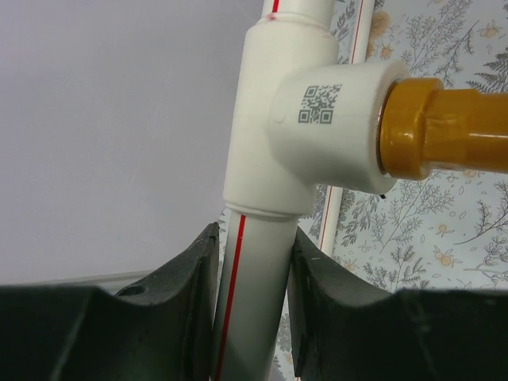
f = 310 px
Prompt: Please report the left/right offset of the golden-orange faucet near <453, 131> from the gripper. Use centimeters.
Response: About 4.9 centimeters to the right, I think.

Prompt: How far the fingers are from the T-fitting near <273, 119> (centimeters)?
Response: 6.5 centimeters in a straight line.

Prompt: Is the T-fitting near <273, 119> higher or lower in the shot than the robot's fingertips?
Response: In the shot, the T-fitting near <273, 119> appears higher than the robot's fingertips.

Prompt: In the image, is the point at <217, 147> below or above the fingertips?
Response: The point at <217, 147> appears above the fingertips in the image.

